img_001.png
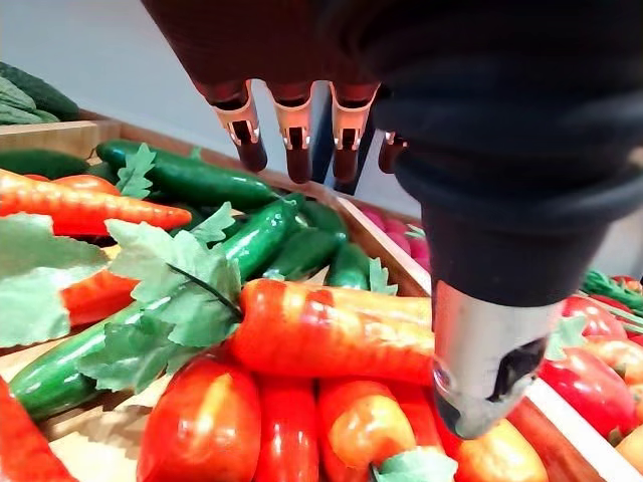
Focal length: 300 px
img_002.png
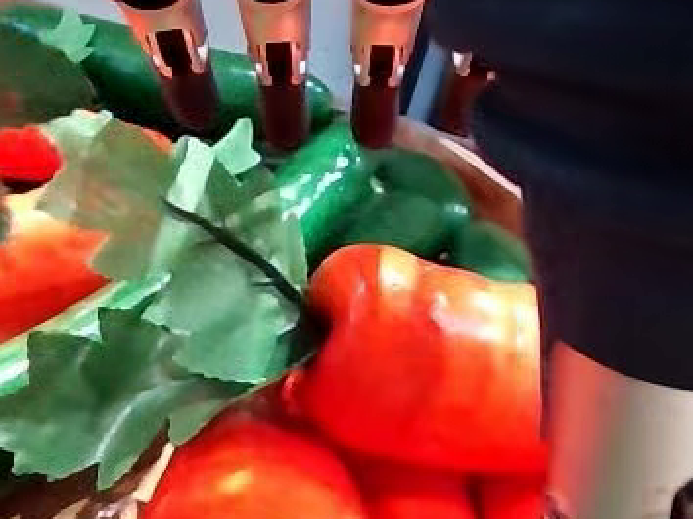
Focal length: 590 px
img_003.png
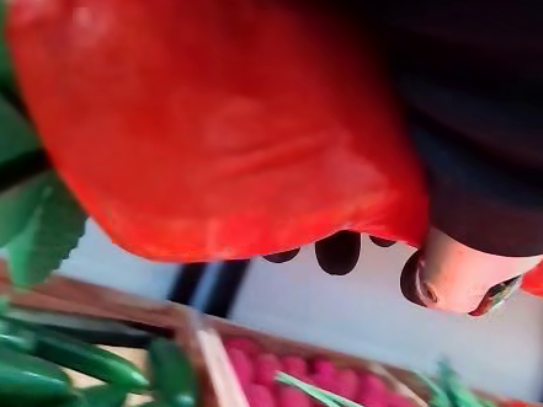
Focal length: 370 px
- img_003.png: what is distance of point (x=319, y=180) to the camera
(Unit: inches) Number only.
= 3.2
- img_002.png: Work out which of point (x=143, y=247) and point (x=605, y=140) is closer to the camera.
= point (x=605, y=140)
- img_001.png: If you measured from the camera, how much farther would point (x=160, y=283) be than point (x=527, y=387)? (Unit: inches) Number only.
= 1.8
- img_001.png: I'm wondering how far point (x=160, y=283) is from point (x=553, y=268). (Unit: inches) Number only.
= 5.1
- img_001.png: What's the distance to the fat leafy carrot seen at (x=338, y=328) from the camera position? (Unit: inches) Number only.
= 5.1
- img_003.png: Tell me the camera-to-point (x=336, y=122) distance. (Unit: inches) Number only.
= 3.0
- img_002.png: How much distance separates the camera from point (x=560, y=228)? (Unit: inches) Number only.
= 2.4
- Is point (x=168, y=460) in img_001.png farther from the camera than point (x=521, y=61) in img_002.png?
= yes
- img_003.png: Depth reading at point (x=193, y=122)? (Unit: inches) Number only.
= 2.8
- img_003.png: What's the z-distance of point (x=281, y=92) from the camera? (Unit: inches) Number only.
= 2.9
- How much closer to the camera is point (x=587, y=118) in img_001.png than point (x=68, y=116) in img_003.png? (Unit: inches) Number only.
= 1.2
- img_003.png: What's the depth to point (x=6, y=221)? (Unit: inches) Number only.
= 3.9
